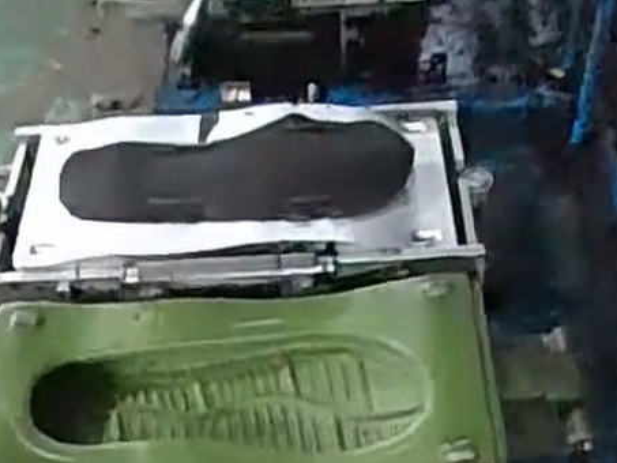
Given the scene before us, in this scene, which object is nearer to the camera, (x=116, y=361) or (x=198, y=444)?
(x=198, y=444)

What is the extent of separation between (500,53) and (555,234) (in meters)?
0.27

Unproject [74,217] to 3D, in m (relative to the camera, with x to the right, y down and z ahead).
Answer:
(-0.199, -0.012, 0.870)

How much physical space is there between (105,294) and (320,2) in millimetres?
468

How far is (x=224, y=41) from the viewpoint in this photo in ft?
4.36

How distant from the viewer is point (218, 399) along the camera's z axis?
770 millimetres

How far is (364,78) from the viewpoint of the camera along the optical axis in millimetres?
1380

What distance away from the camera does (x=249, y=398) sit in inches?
30.13

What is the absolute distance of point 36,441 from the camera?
0.72m

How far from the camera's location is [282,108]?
0.93 m

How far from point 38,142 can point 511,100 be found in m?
0.55

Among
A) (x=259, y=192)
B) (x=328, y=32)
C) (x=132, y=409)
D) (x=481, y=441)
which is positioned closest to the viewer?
(x=481, y=441)

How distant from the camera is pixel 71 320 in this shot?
80.2 cm

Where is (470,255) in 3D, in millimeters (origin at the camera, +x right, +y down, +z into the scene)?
(130, 19, 811)

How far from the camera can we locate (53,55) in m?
2.43

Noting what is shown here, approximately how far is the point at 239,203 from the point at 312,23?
1.635 feet

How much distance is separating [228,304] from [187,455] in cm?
14.3

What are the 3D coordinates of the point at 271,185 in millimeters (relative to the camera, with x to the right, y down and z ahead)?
(-31, -38, 851)

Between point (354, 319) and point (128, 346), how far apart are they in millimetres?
177

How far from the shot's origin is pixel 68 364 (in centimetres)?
78.8

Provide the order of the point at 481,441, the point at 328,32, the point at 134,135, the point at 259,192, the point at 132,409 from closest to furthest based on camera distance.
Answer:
the point at 481,441, the point at 132,409, the point at 259,192, the point at 134,135, the point at 328,32

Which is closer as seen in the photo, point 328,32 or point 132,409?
point 132,409

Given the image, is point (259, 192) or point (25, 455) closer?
point (25, 455)
